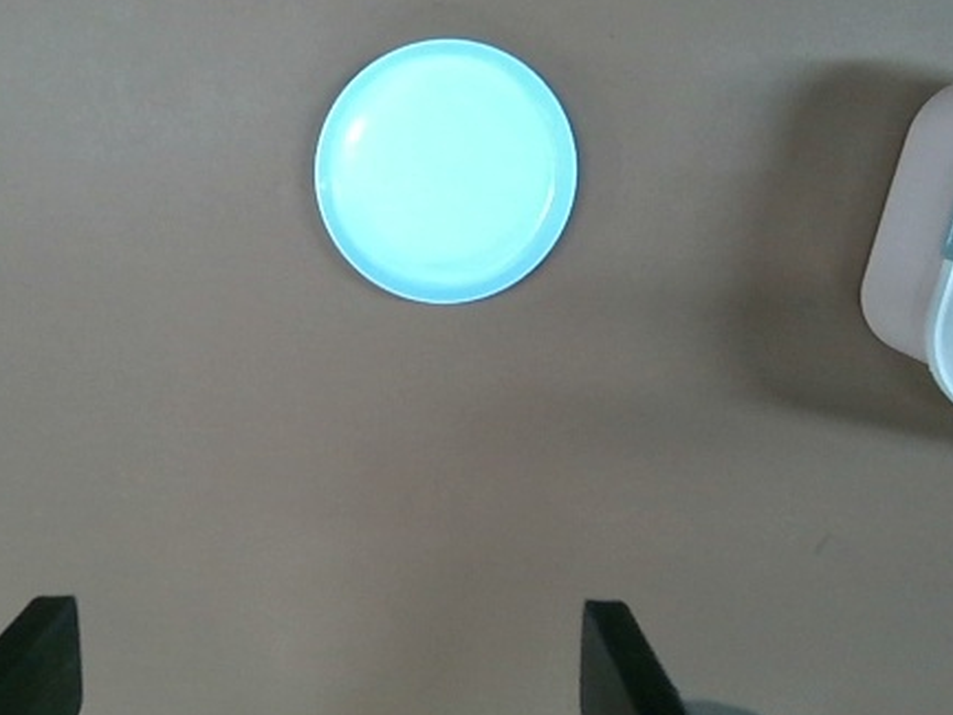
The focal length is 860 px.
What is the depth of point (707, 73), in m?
0.604
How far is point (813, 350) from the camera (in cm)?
63.6
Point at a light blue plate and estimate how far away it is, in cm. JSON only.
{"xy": [447, 152], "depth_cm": 61.5}
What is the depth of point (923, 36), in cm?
59.3
